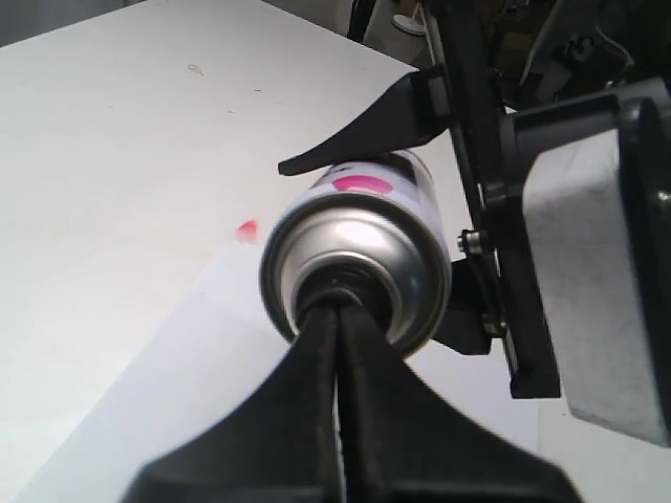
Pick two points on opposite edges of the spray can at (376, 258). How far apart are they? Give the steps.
Physical size ≈ 5.5 cm
Opposite edges: (260, 281), (445, 246)
Size in pixels = √((445 - 260)² + (281 - 246)²) = 188 px
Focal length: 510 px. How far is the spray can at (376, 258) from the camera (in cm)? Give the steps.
Depth = focal length × physical size / size in pixels = 510 × 5.5 / 188 = 14.9 cm
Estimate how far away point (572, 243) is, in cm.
11.6
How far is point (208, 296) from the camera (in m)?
0.33
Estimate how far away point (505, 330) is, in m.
0.19
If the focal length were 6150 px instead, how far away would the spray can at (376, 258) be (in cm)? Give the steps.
Depth = focal length × physical size / size in pixels = 6150 × 5.5 / 188 = 179.9 cm
